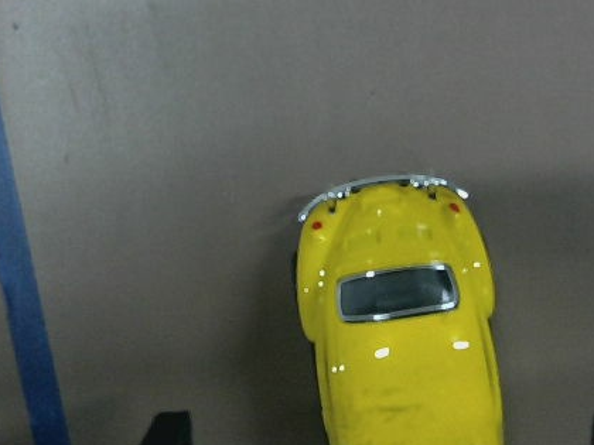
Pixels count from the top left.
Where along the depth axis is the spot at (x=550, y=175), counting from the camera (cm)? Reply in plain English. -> The range from the camera to the spot at (x=550, y=175) is 17 cm.
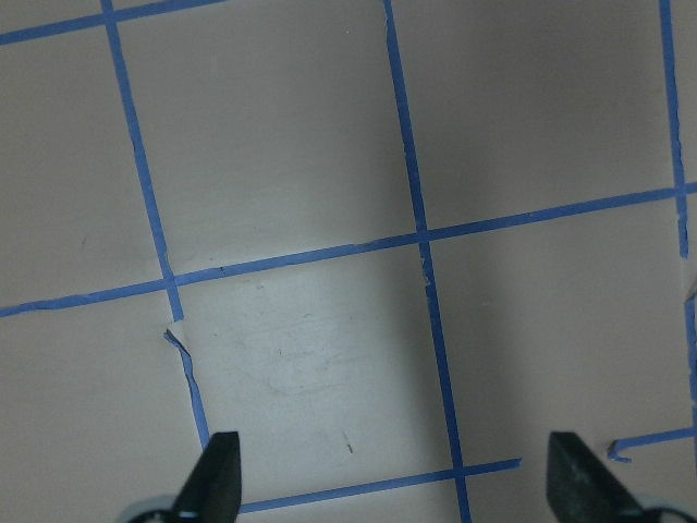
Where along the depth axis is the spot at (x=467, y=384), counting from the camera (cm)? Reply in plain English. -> The range from the camera to the spot at (x=467, y=384) is 50 cm.
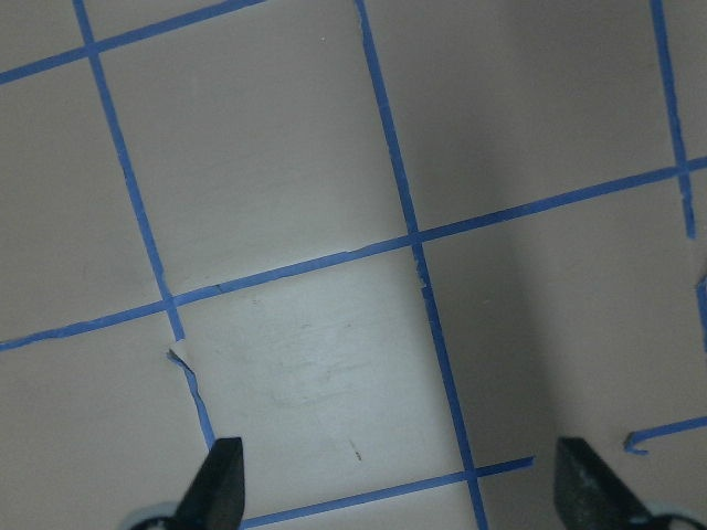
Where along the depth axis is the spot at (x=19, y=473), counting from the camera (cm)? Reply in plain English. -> The range from the camera to the spot at (x=19, y=473) is 51 cm.
